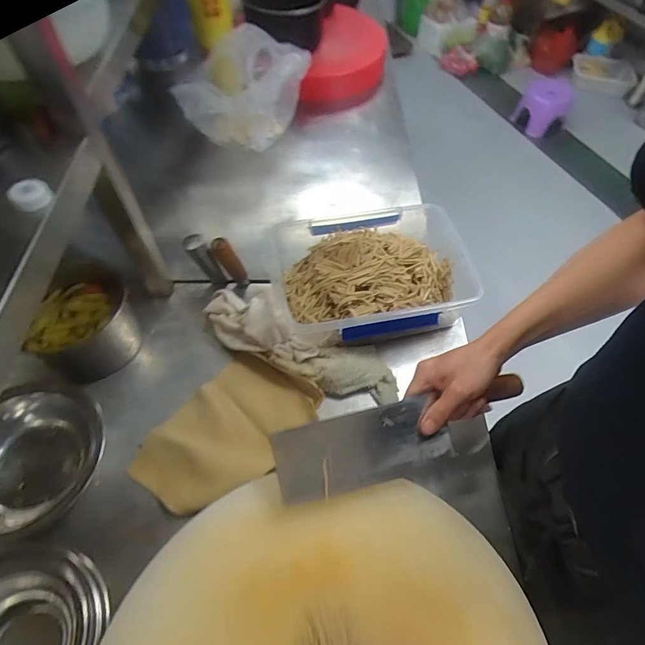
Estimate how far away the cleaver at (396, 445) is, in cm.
49.0
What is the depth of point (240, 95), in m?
0.806
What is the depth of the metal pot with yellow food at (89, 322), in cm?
60.8
